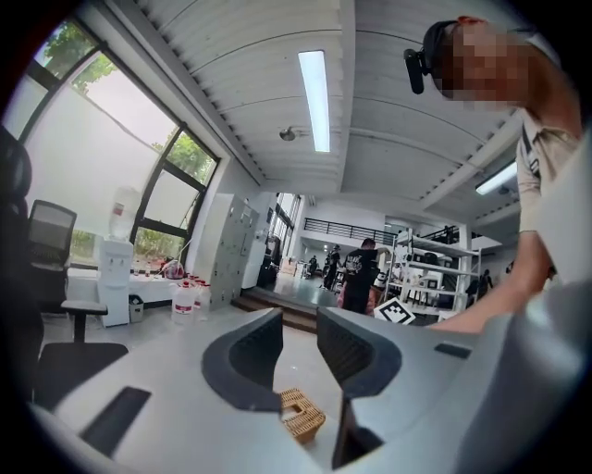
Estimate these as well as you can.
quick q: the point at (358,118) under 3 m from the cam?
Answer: Yes
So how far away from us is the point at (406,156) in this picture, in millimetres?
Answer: About 1648 mm
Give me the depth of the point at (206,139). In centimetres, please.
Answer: About 177.3 cm
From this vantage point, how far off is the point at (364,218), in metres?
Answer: About 4.573 m
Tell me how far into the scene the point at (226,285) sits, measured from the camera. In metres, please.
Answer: About 2.148 m
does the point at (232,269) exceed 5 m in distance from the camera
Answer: No
